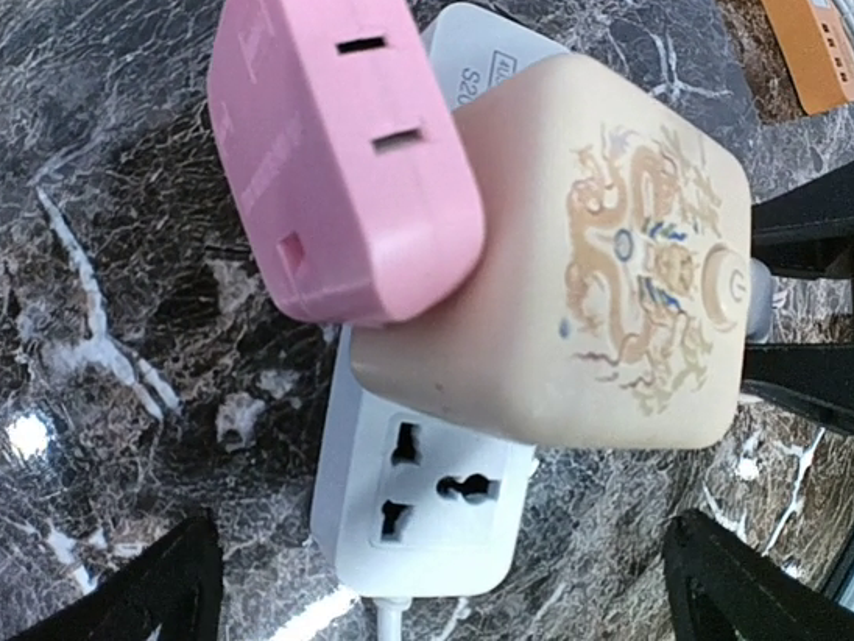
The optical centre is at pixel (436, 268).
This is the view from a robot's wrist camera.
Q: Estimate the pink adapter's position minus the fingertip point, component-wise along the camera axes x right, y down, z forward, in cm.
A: [-1.3, -6.7, -3.5]
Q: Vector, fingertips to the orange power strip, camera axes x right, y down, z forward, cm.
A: [21.3, -19.8, 14.6]
